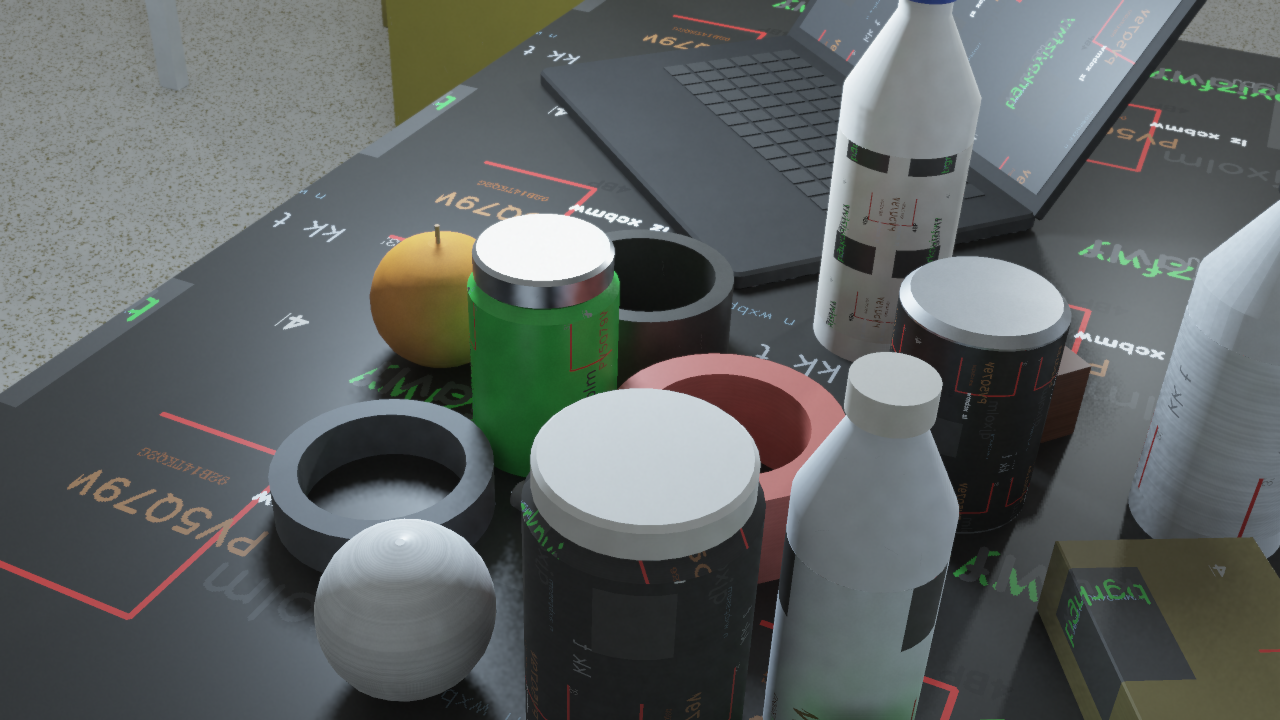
1. what depth is the jar @ (640, 560) at
A rough figure will do. Use a full sentence.
The camera depth at the jar @ (640, 560) is 43 centimeters.
2. i need the depth for the bottle @ (864, 554)
A rough figure will do. Use a full sentence.
Looking through the camera, the bottle @ (864, 554) is about 44 centimeters away.
3. Give me the range from the camera to the ball @ (405, 610). A rough figure will do. Use a full sentence.
The ball @ (405, 610) has a depth from the camera of 49 centimeters.
4. What distance separates the point at (1151, 321) from the camera? A rough figure will do. Use a full sentence.
The point at (1151, 321) lies at roughly 78 centimeters from the camera.
5. The point at (591, 318) is it farther from camera than the point at (417, 375)?
no
